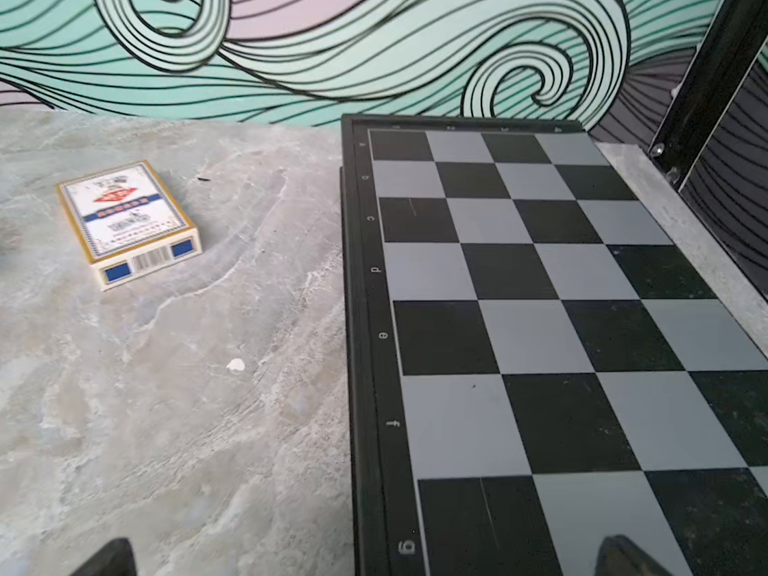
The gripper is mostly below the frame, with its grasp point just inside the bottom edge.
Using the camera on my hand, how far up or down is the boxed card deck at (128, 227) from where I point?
0.004m up

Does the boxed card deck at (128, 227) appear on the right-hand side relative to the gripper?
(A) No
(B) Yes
(A) No

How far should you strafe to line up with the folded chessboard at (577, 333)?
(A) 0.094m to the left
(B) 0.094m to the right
(B) 0.094m to the right

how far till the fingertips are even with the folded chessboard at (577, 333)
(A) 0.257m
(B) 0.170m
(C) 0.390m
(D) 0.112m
(D) 0.112m

